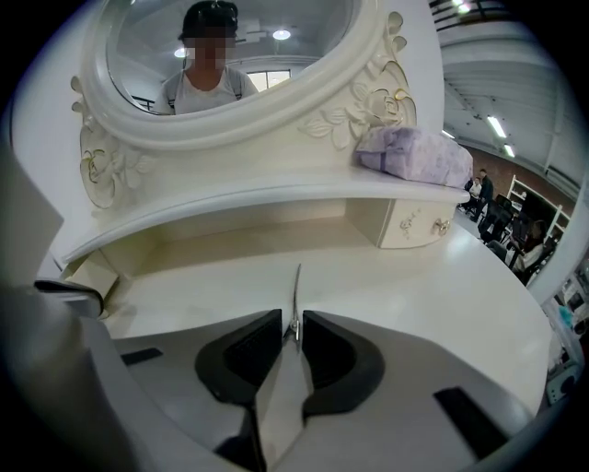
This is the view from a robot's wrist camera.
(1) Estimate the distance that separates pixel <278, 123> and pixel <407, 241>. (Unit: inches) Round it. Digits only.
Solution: 9
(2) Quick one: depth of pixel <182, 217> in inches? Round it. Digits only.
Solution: 4
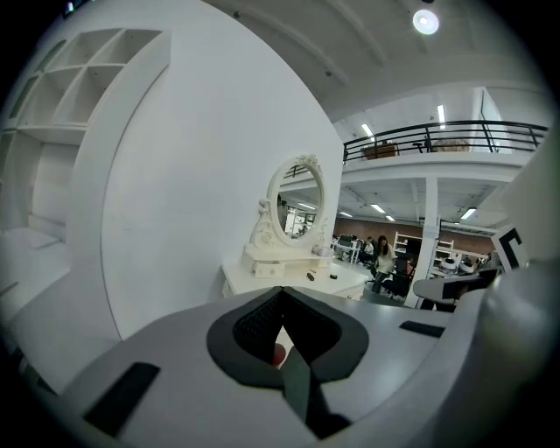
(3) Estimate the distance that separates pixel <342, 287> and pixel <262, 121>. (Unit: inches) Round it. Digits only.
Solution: 45
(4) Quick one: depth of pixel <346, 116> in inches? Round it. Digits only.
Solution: 132
